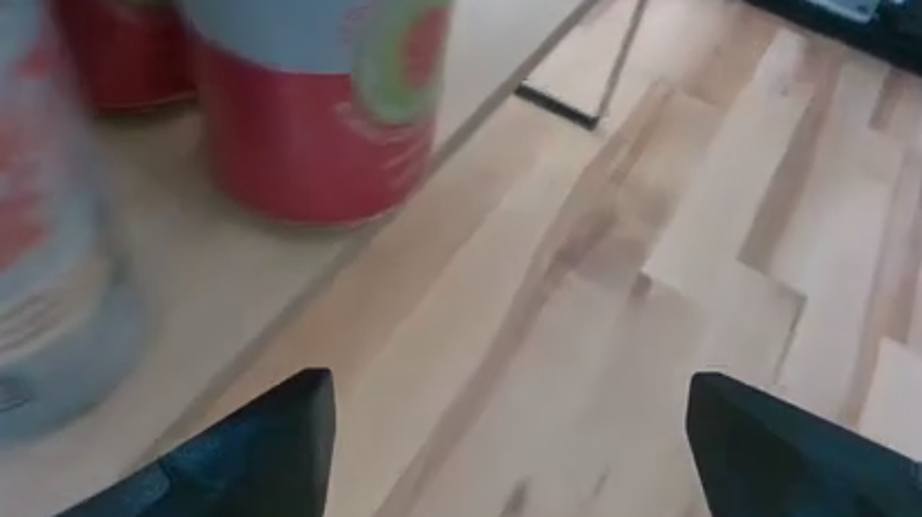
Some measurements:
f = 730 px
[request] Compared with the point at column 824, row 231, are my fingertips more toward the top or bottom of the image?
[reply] Bottom.
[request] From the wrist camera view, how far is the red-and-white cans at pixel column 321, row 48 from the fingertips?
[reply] Approximately 8.5 cm.
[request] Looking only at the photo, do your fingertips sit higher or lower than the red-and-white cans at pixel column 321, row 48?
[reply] Lower.
